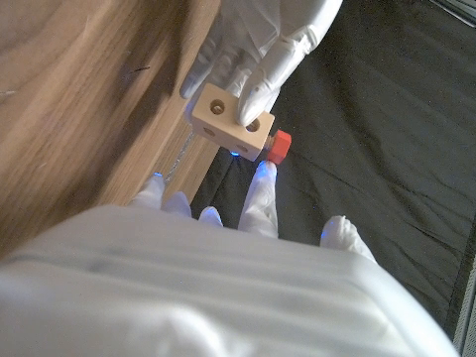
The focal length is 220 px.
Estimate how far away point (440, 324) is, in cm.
62.7
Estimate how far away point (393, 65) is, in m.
0.765
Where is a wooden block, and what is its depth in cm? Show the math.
Pixel: (215, 125)
Edges: (195, 104), (265, 140)
Size in the image = √((265 − 195)² + (140 − 104)²) = 79 px
Physical size ≈ 5.2 cm
Depth = focal length × physical size ÷ size in the image = 220 × 5.2 ÷ 79 = 14.5 cm
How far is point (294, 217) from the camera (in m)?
0.656
